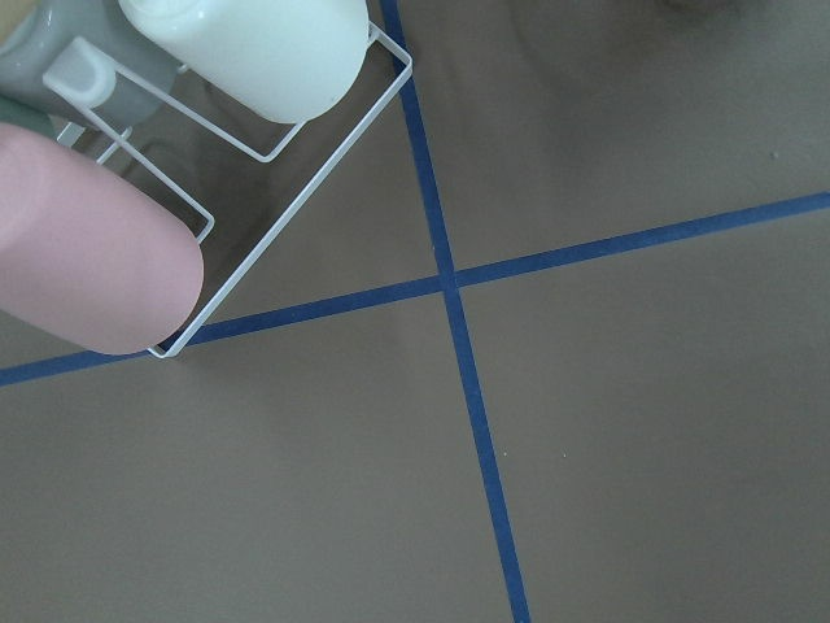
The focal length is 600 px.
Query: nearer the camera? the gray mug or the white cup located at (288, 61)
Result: the gray mug
